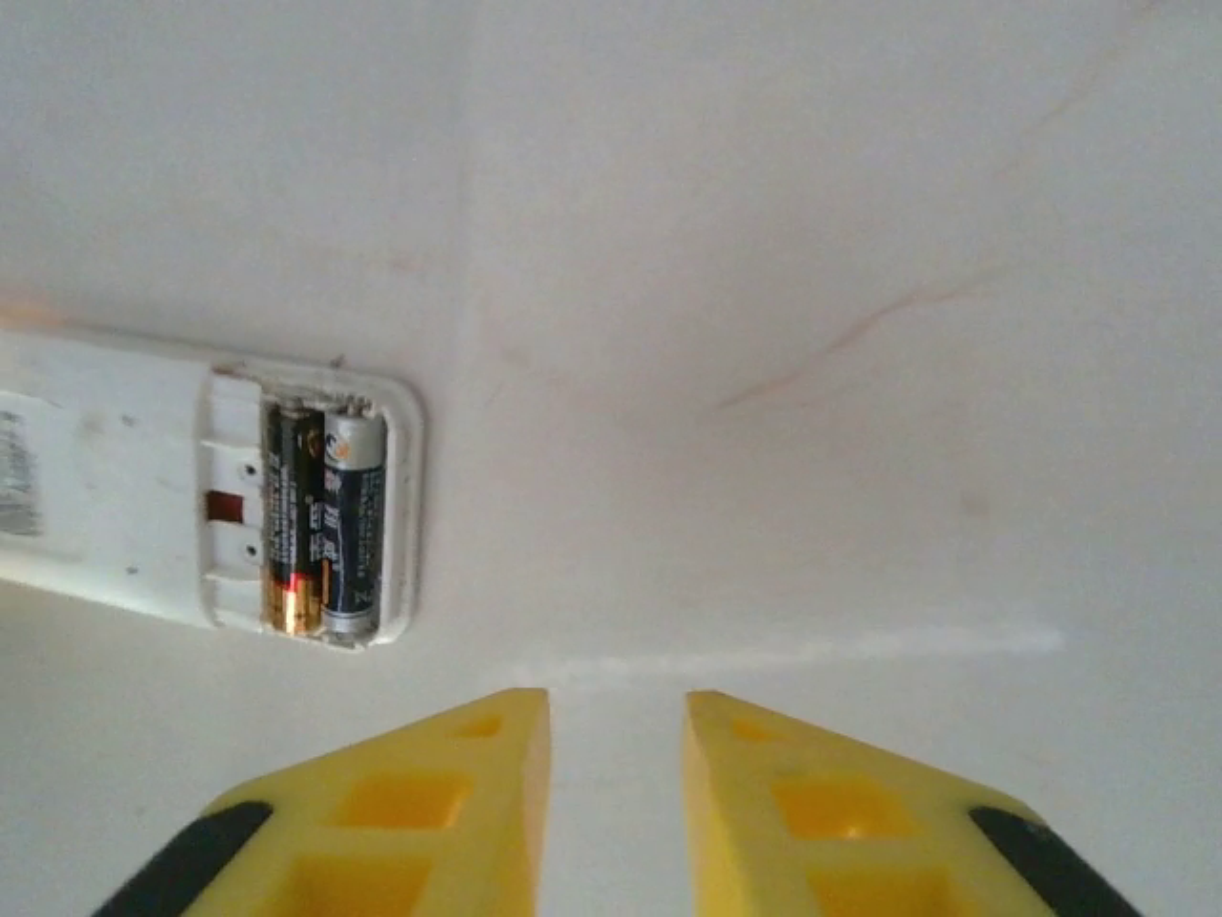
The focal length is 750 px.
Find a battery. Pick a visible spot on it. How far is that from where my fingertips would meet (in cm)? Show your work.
Where the fingertips would meet: pixel (618, 727), depth: about 9.4 cm
Battery: pixel (354, 457), depth: about 13.3 cm
Forward = object depth - fingertip depth = 13.3 - 9.4 = 3.9 cm
Right of the fingertips: about -4.6 cm
Down from the fingertips: about -3.4 cm
Total distance = sqrt(forward^2 + right^2 + down^2) = sqrt(3.9^2 + (-4.6)^2 + (-3.4)^2) = 6.9 cm
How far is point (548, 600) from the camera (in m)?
0.14
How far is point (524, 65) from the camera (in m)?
0.12
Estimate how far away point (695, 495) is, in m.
0.13
